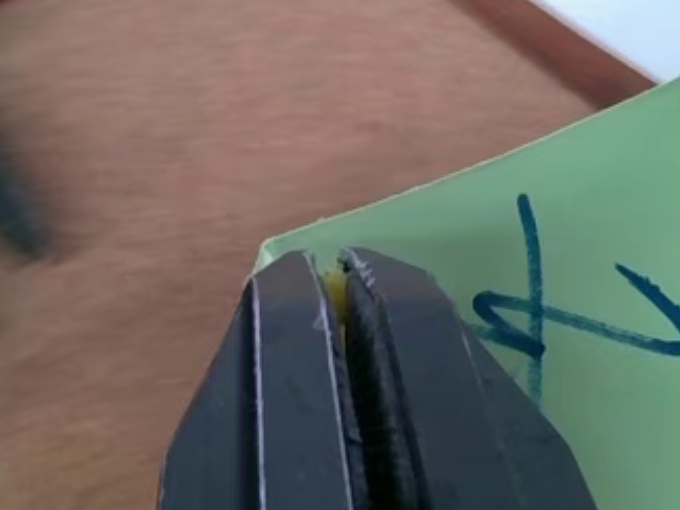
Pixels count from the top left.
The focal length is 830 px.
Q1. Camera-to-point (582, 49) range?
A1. Approximately 25 cm

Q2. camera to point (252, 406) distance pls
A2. Approximately 7 cm

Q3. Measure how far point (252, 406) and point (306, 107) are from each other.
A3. Approximately 18 cm

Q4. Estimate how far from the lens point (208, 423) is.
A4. Approximately 7 cm

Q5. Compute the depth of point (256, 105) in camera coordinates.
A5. Approximately 24 cm

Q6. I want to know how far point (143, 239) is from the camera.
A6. Approximately 21 cm

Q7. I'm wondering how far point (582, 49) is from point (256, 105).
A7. Approximately 10 cm

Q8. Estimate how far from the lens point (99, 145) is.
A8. Approximately 23 cm

